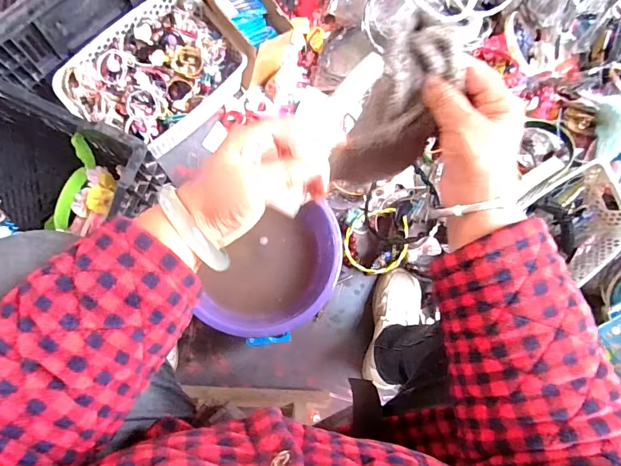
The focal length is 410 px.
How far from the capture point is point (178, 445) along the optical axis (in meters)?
0.25

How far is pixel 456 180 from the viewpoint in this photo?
31.1 cm

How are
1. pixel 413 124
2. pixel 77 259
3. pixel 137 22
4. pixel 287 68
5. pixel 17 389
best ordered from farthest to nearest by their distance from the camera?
pixel 287 68 → pixel 137 22 → pixel 413 124 → pixel 77 259 → pixel 17 389

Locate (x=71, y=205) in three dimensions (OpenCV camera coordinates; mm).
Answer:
(-358, -37, 613)

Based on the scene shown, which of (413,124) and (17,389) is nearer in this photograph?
(17,389)

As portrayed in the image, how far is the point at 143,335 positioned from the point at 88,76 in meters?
0.61

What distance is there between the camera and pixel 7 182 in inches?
29.85

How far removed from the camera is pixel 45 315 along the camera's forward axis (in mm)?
247

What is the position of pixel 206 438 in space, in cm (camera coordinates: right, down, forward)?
(-7.1, 14.0, 26.2)

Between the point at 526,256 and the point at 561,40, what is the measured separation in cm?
82.6

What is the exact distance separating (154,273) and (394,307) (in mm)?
564

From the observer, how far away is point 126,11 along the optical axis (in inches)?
30.18

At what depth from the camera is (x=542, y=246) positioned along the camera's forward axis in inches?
11.55

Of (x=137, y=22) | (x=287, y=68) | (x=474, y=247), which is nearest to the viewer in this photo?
(x=474, y=247)

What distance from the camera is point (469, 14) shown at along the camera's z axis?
0.81 meters

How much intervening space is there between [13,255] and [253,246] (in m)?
0.47

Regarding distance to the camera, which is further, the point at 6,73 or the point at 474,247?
the point at 6,73

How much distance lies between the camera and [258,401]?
29.12 inches

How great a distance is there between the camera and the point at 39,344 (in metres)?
0.24

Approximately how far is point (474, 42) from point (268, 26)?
1.320 ft

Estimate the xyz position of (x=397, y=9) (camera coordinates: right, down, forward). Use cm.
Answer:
(15.9, -40.4, 79.7)

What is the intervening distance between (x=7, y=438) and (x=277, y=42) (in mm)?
710
